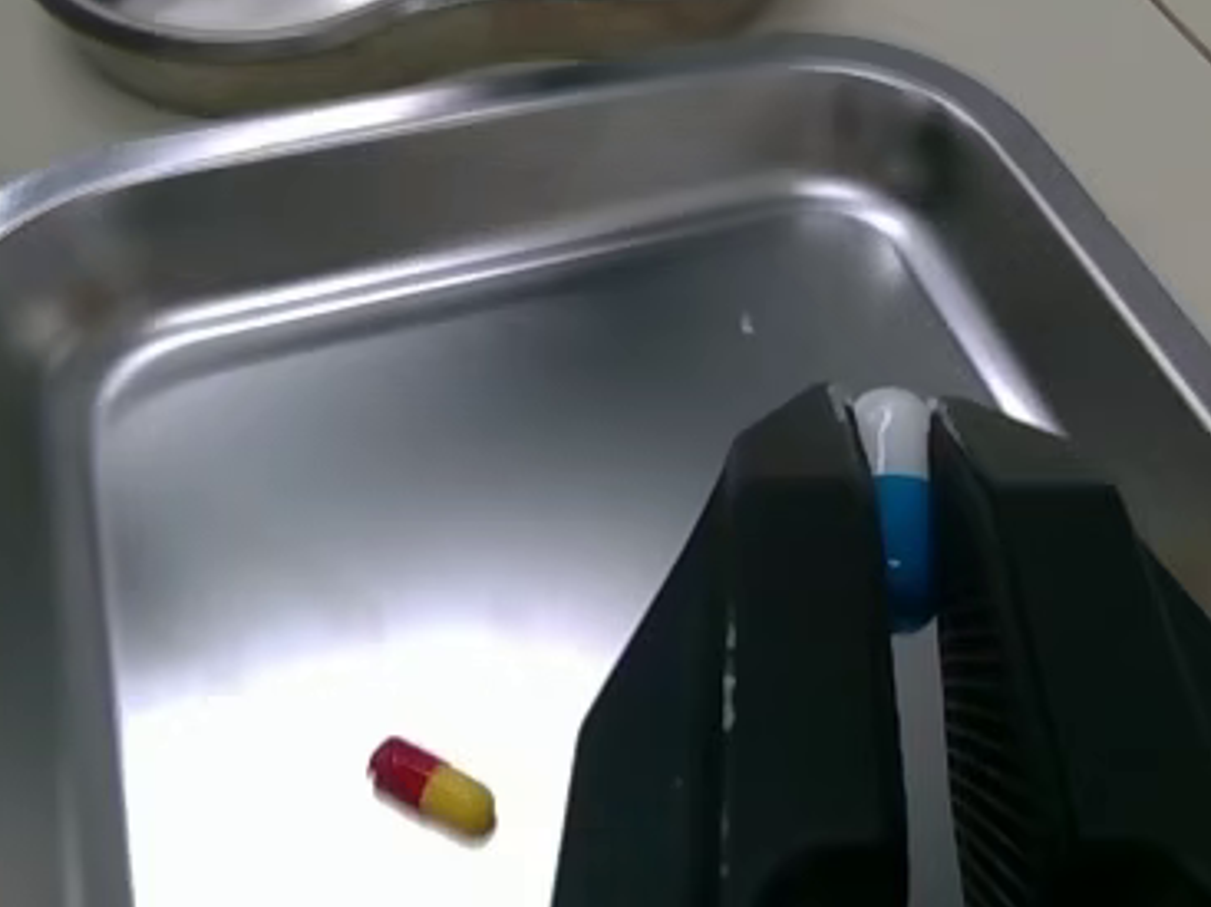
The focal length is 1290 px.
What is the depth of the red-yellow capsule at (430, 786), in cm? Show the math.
Physical span ≈ 1.9 cm
Edges: (375, 759), (493, 818)
Apparent span = sqrt((493 - 375)^2 + (818 - 759)^2) = 132 px
Depth = focal length * physical span / apparent span = 1290 * 1.9 / 132 = 18.6 cm
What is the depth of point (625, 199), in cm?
26.5
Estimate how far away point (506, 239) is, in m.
0.257
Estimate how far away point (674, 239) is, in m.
0.264
